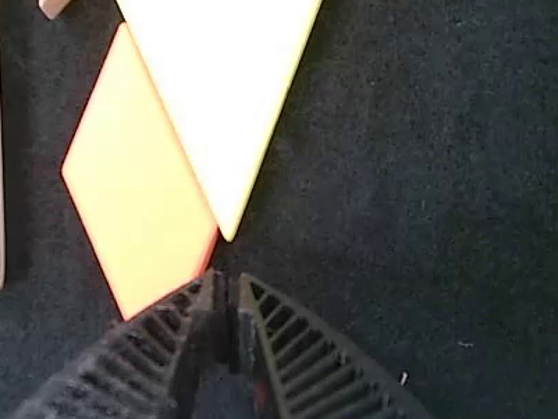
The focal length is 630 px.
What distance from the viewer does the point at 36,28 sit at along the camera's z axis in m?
0.137

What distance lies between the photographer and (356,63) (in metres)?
0.137

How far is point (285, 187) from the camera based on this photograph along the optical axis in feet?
0.443

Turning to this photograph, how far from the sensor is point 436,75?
0.136 m

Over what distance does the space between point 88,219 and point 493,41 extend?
94mm

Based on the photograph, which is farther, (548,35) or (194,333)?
(548,35)

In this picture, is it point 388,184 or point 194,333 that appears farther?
point 388,184

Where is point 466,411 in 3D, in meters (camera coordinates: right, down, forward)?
(0.039, 0.042, 0.132)

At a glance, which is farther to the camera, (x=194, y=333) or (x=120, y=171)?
(x=120, y=171)

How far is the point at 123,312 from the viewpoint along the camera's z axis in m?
0.130

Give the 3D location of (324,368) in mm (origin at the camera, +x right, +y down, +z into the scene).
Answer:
(7, 25, 102)

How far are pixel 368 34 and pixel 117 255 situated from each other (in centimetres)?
7.1

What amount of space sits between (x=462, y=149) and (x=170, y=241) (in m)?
0.065

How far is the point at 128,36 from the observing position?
132 millimetres

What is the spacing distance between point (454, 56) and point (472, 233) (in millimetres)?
38

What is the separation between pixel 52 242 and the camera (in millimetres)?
134

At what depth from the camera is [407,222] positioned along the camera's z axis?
0.135m

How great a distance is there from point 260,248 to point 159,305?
0.098 ft

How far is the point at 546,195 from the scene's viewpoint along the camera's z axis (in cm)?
13.5

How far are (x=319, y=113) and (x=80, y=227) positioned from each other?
5.7 cm

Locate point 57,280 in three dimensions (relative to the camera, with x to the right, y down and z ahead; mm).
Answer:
(-47, 15, 134)
